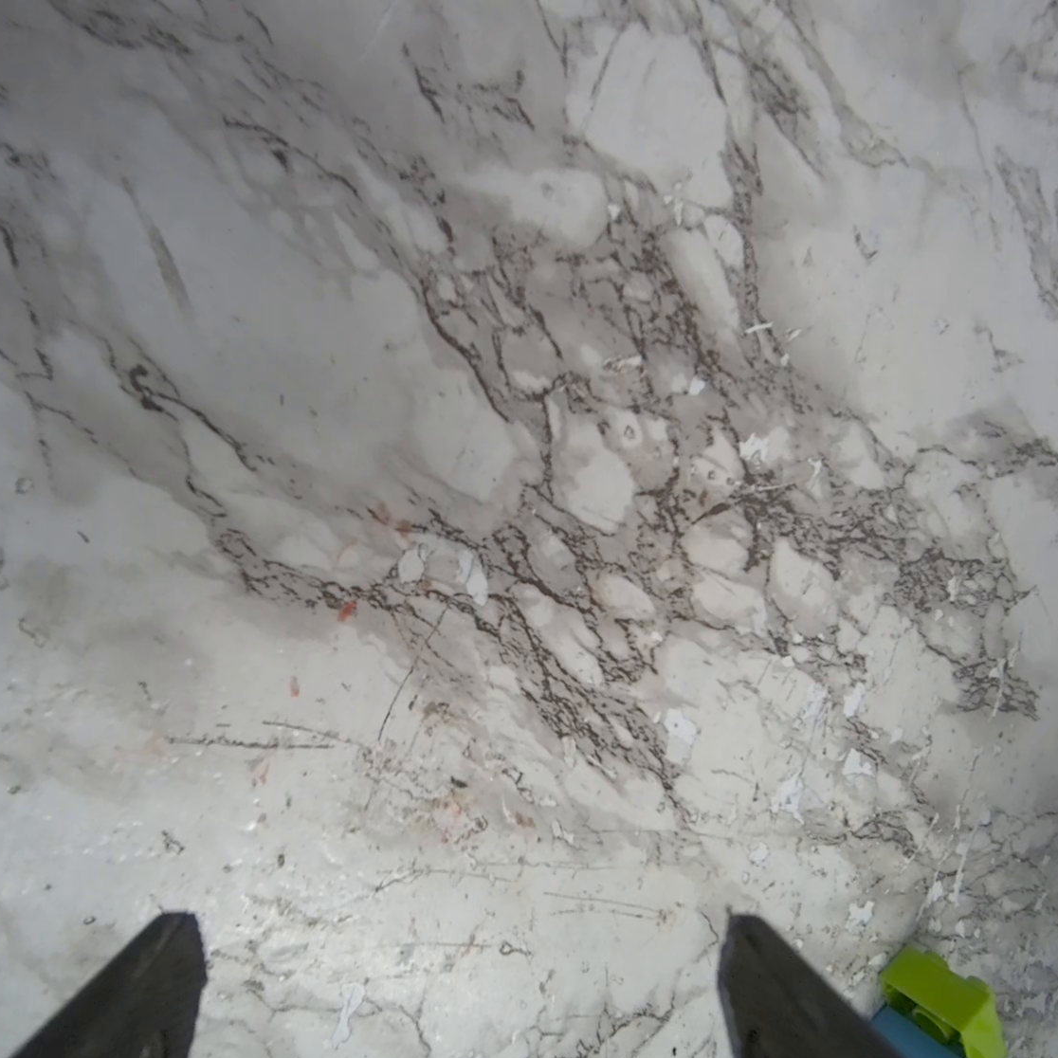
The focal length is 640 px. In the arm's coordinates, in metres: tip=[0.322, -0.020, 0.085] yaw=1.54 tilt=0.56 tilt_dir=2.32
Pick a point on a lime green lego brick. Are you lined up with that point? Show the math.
Lime green lego brick: pixel (945, 1001)
Spot straight below the gripper: (331, 767)
Gap right in the picture ≈ 0.232 m
Gap up in the picture ≈ -0.115 m
Picture right, in the arm's axes = (cos(yaw), sin(yaw)) = (cos(1.54), sin(1.54)) = (0.031, 1.000)
Picture up, in the arm's axes = (-sin(yaw), cos(yaw)) = (-1.000, 0.031)
Move = gap right * picture right + gap up * picture up = 0.232 * (0.031, 1.000) + (-0.115) * (-1.000, 0.031) = (0.122, 0.228) m
New position = tip + move = (0.322, -0.020) + (0.122, 0.228) = (0.444, 0.208) m
Distance to move = sqrt(0.122^2 + 0.228^2) = 0.259 m
Lined up (within 0.02 m)? 0.259 >= 0.02, so no
